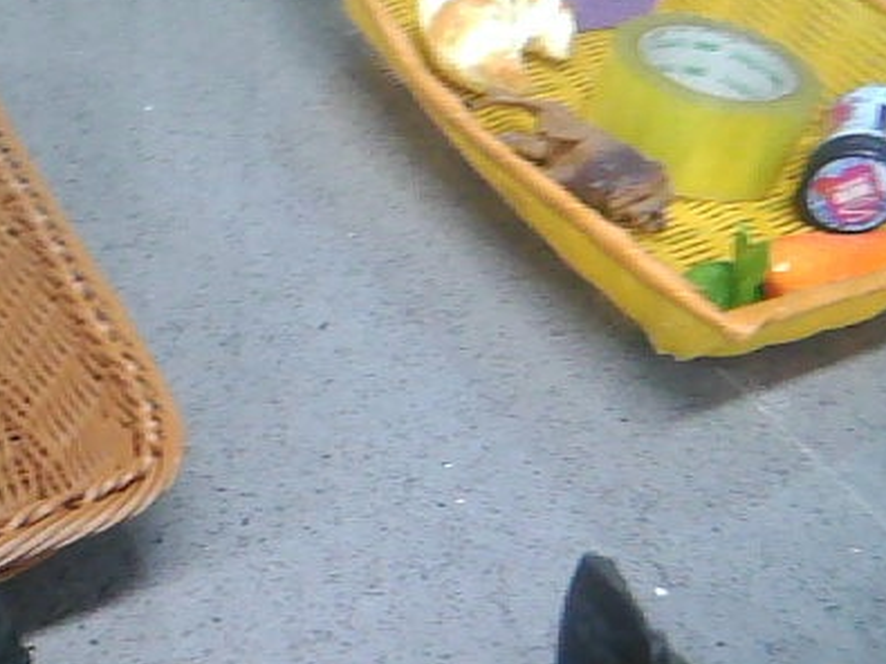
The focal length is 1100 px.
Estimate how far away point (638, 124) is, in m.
0.561
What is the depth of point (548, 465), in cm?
44.3
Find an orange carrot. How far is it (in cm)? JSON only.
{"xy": [806, 261], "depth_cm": 48.1}
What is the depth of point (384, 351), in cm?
47.9
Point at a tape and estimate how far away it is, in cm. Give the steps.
Position in the image: (703, 128)
Opposite edges: (608, 59), (791, 150)
Size in pixels = sqrt((791 - 608)^2 + (150 - 59)^2) = 204 px
True size ≈ 10.3 cm
Depth = focal length * true size / size in pixels = 1100 * 10.3 / 204 = 55.5 cm
